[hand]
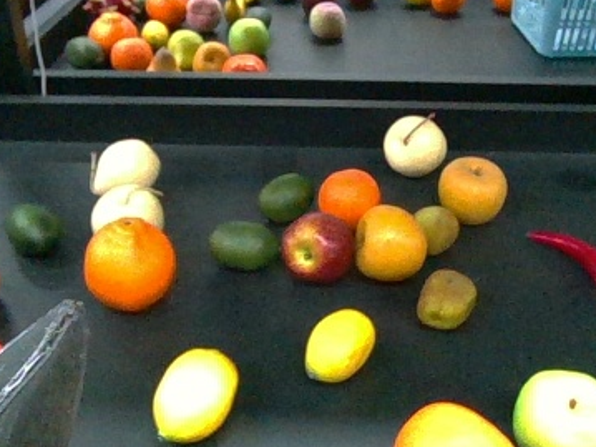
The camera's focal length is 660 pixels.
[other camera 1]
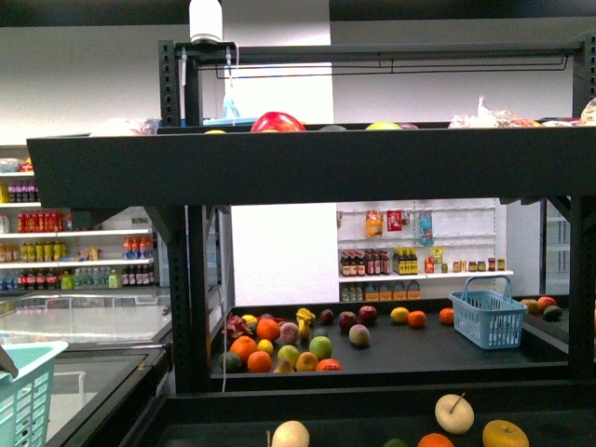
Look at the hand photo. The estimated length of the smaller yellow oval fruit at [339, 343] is 0.083 m.
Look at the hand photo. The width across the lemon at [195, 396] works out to 0.067 m.
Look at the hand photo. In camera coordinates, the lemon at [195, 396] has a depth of 0.564 m.
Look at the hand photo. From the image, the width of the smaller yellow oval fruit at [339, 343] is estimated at 0.058 m.
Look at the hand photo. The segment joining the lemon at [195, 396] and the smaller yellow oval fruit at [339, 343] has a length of 0.144 m.
